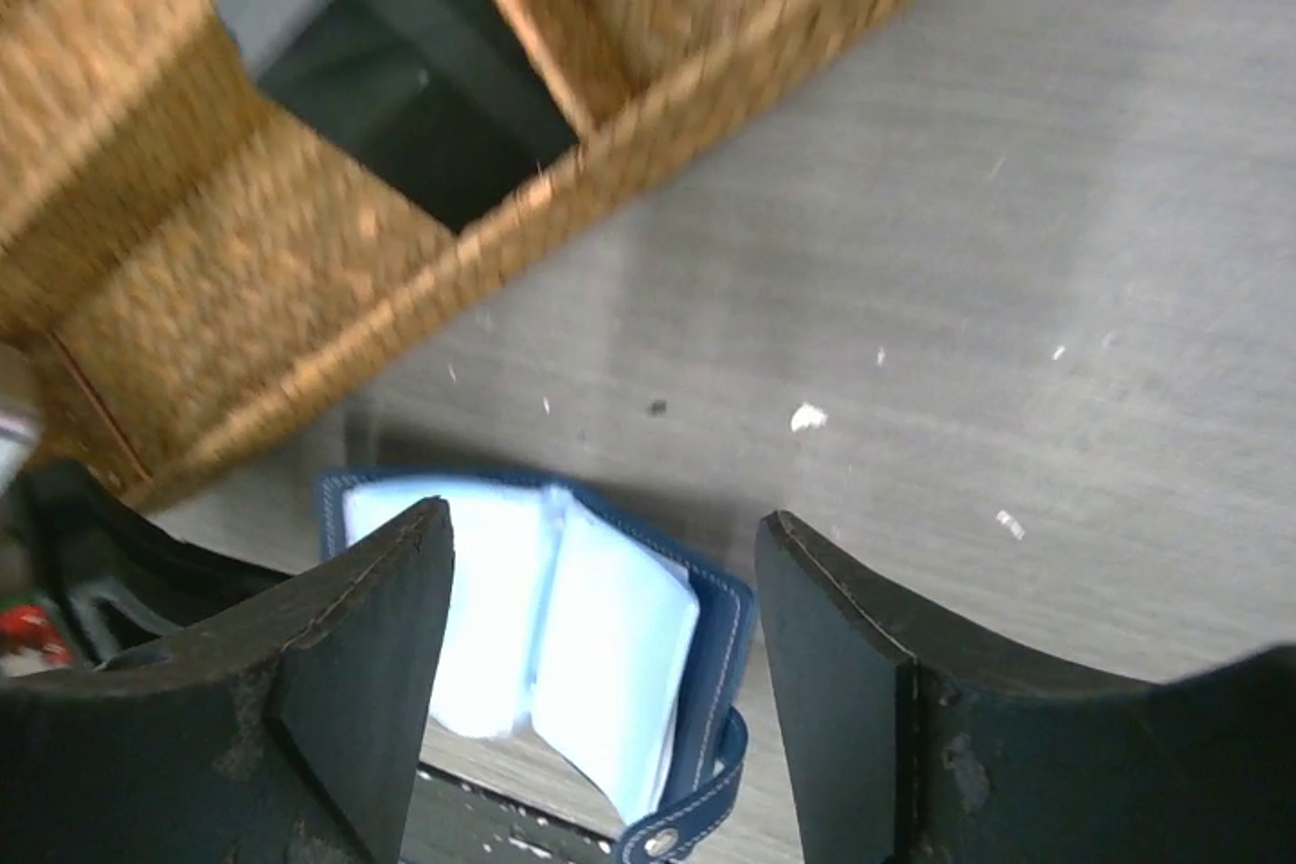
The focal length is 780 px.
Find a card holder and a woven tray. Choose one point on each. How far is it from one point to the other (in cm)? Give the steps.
Card holder: pixel (600, 621), depth ≈ 25.0 cm
Woven tray: pixel (107, 211), depth ≈ 24.1 cm
Gap across the image ≈ 20.2 cm
Depth gap = 25.0 − 24.1 = 0.9 cm
Straight-line distance = √(gap across the image² + depth gap²) = √(20.2² + 0.9²) = 20.2 cm
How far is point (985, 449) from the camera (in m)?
0.218
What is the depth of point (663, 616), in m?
0.226
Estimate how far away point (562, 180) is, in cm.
16.7
